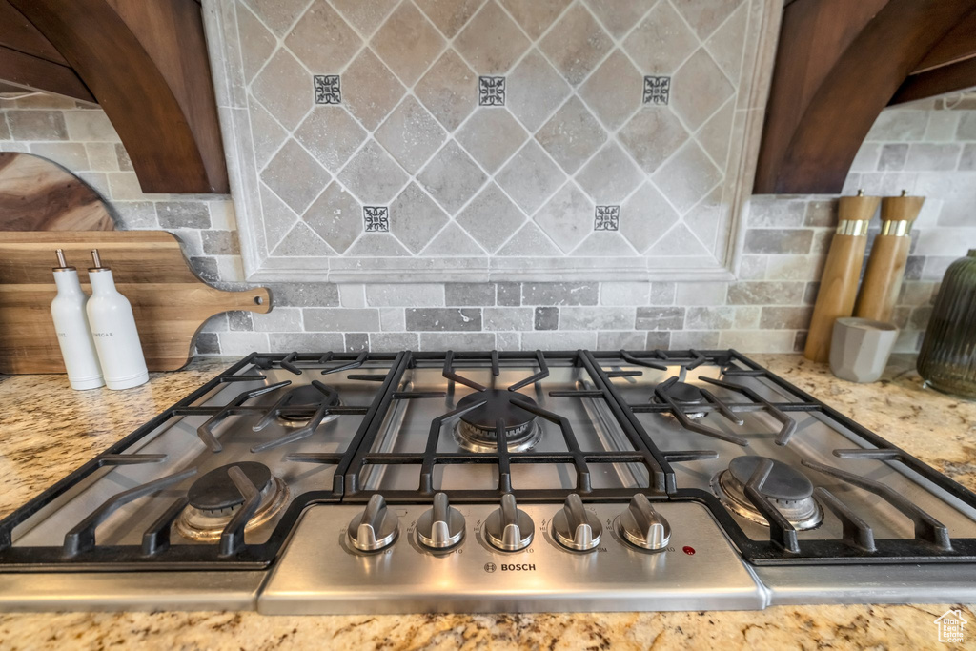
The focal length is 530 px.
The longest side of the wooden pepper grinder at <841, 273> is approximately 0.31 metres.
The span of the gray stone tile at <535, 90> from edge to edge is 0.10 metres.
The real width of the wooden pepper grinder at <841, 273> is roughly 0.06 metres.
The true width of the white ceramic oil bottle at <74, 329> is 0.06 metres.
The camera is separated from the wooden pepper grinder at <841, 273> by 0.94 metres.
The physical length of the burner cap at <776, 479> comes to roughly 0.10 metres.
Setting the white ceramic oil bottle at <74, 329> against the gas burner head at <773, 489>, the bigger one is the white ceramic oil bottle.
The distance between the camera and the gas burner head at <773, 489> comes out to 0.58 metres.
